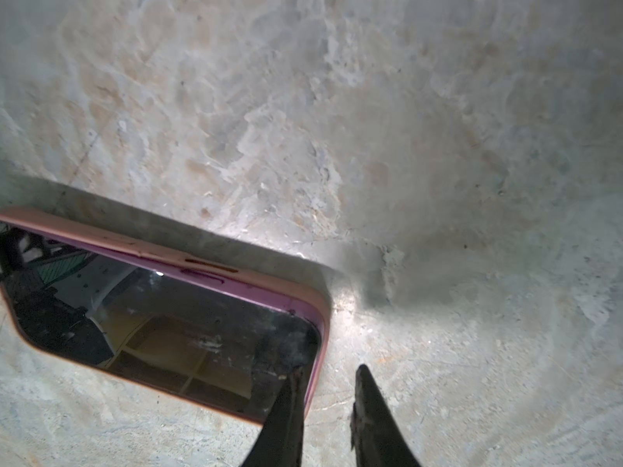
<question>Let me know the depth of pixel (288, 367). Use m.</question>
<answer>About 0.113 m</answer>
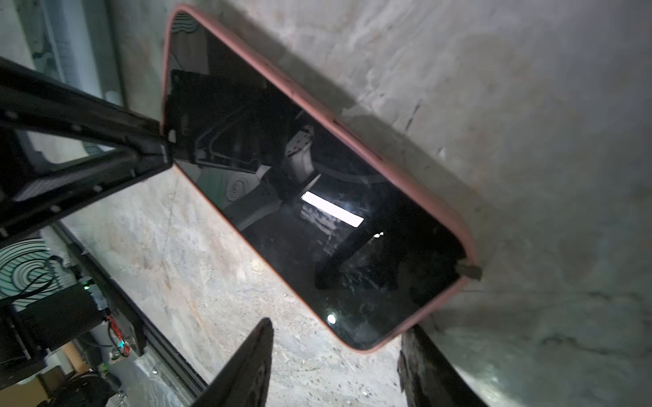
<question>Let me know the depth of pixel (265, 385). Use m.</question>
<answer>About 0.085 m</answer>
